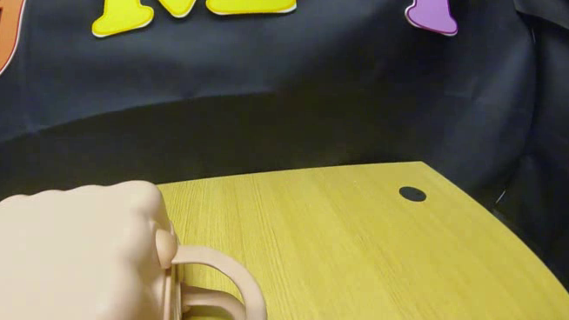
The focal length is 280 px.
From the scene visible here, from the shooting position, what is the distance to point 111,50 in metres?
0.355

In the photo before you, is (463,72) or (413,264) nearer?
(413,264)

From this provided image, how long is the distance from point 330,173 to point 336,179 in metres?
0.027

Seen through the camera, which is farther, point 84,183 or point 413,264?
point 84,183

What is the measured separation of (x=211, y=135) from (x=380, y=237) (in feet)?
1.056

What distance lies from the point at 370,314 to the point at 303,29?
0.468 meters

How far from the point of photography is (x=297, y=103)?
0.467 meters

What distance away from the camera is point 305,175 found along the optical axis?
0.525 m

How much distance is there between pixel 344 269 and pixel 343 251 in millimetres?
32

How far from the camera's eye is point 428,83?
0.502 meters

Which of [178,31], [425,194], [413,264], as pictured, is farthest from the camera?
[425,194]

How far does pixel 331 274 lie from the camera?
28.3cm

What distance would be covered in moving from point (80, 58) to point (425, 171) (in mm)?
718

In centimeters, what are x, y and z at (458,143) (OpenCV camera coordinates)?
(42.0, -6.9, 57.7)

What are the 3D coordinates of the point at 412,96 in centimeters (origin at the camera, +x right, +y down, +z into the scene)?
(25.7, -15.9, 50.8)

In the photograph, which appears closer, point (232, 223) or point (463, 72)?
point (232, 223)

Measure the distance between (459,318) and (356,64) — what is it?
0.458 meters

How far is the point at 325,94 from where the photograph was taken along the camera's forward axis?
0.471m

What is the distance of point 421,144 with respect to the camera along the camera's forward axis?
56.2 cm

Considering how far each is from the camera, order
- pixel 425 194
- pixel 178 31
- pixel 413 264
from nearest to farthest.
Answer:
pixel 413 264 → pixel 178 31 → pixel 425 194

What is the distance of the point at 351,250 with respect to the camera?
1.063ft

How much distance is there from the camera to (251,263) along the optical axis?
11.78 inches

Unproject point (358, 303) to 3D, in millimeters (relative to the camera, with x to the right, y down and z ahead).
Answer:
(80, 162, 240)
